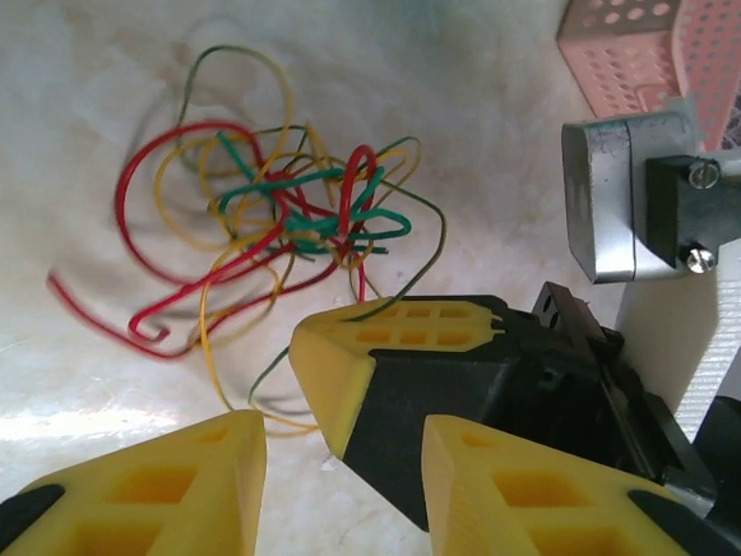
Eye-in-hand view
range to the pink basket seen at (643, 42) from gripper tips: 14.3 in
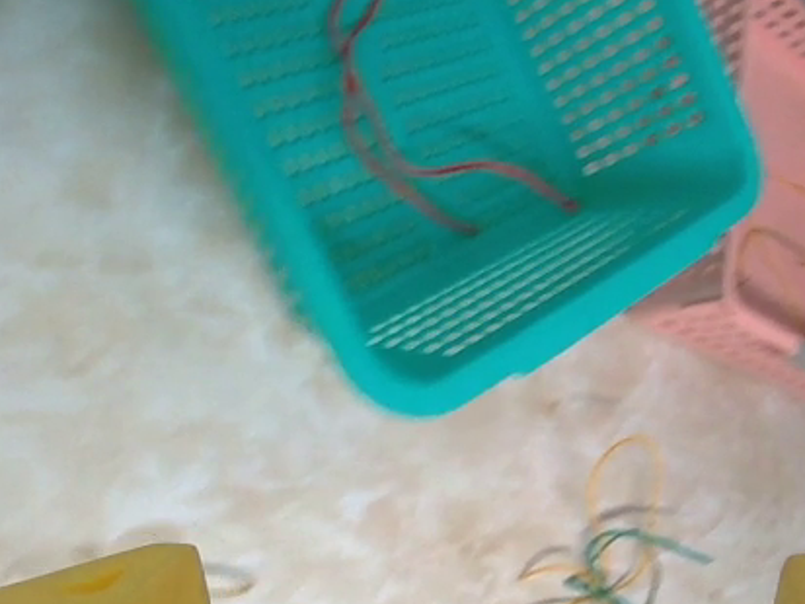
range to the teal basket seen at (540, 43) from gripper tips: 15.4 in
